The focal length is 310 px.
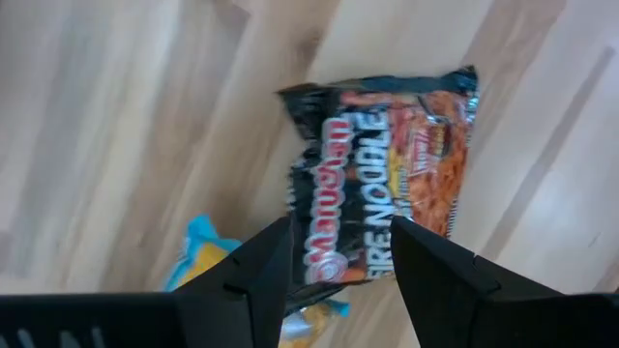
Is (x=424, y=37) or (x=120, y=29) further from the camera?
(x=424, y=37)

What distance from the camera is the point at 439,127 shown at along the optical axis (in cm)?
18.0

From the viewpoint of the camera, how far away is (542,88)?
0.22 metres

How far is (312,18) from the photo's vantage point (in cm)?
18.4

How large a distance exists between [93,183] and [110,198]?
0.043 feet

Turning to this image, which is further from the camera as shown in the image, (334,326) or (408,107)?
(334,326)

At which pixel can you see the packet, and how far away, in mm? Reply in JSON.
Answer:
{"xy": [388, 188], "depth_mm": 173}

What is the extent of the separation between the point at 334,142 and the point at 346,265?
0.227 feet

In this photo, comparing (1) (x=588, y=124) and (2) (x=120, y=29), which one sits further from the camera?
(1) (x=588, y=124)

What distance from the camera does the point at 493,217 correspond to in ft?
0.79

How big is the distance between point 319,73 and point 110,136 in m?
0.13

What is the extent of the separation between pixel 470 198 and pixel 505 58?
0.326 feet

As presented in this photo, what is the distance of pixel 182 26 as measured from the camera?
175mm

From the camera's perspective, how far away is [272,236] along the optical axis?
0.09m

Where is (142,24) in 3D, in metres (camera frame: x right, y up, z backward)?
(-0.094, 0.084, -0.171)

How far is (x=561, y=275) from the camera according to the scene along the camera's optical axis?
26.3 cm

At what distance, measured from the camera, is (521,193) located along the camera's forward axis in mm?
237

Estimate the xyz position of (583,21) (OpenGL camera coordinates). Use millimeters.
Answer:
(183, 105, -210)
